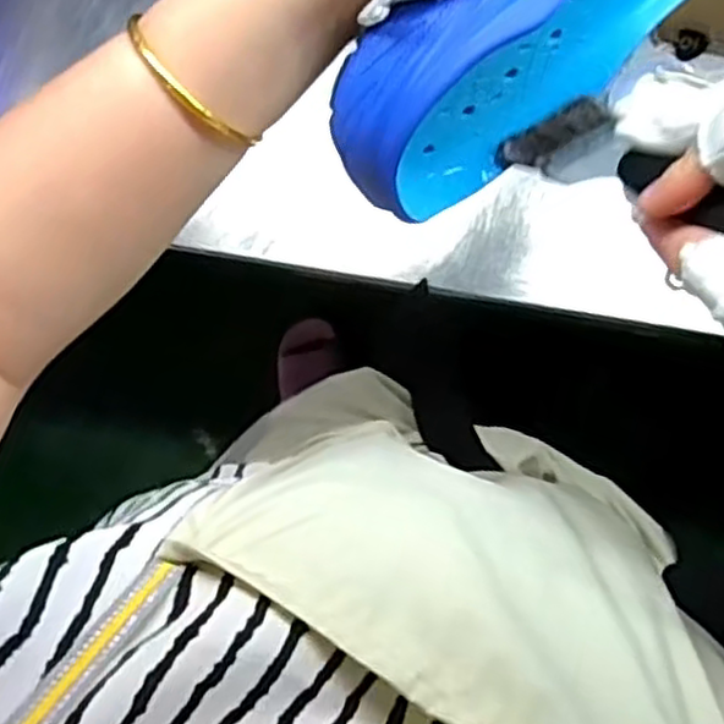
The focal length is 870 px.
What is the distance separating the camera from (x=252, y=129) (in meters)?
0.303

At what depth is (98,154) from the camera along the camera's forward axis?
28.3 centimetres

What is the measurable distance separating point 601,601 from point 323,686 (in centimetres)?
9.1

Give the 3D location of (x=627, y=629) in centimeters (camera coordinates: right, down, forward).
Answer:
(8.1, 7.9, 27.3)

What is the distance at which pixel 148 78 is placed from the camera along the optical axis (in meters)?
0.284

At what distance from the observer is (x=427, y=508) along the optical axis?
0.898 ft

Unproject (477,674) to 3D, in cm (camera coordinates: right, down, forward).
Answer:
(3.0, 7.8, 23.4)

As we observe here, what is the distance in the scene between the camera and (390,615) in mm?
242

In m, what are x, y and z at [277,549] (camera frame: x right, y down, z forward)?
(-0.023, 0.051, 0.254)

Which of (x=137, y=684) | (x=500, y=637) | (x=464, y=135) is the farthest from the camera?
(x=464, y=135)

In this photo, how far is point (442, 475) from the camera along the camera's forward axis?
296mm

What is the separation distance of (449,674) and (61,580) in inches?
4.14

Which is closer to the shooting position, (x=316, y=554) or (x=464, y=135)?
(x=316, y=554)

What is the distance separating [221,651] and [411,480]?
8.4 cm

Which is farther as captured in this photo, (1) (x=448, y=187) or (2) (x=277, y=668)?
(1) (x=448, y=187)

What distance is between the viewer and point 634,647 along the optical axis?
0.266m

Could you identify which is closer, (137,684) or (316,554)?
(137,684)

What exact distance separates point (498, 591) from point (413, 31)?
17.6cm

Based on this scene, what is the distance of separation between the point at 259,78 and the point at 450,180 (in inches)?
3.50

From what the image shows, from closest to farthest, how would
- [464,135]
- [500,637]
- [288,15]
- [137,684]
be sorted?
[137,684]
[500,637]
[288,15]
[464,135]

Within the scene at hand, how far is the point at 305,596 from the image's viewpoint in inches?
9.54

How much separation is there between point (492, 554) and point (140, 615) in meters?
0.100

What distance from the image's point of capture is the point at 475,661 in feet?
0.774
